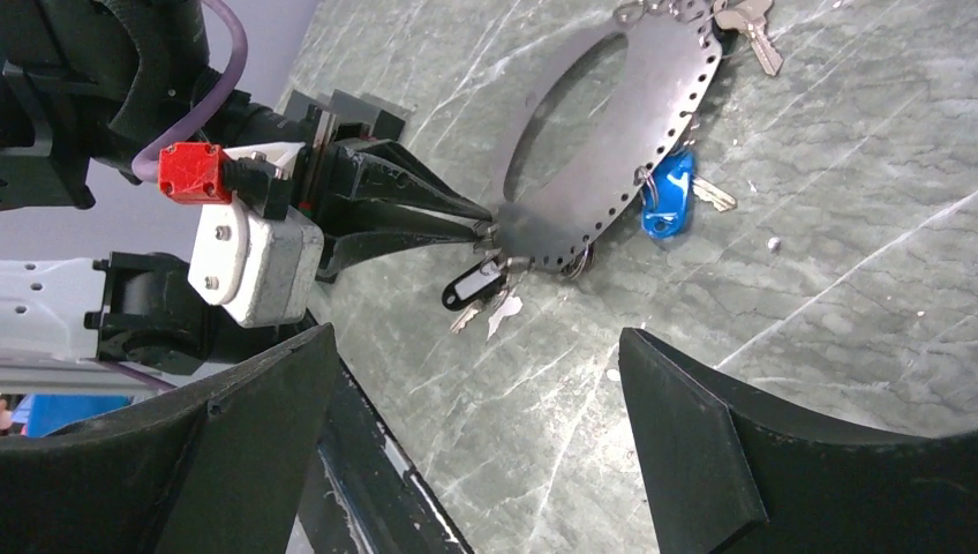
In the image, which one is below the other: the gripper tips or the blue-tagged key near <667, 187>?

the gripper tips

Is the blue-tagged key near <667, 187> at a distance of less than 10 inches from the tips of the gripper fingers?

yes

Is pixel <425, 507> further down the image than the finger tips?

yes

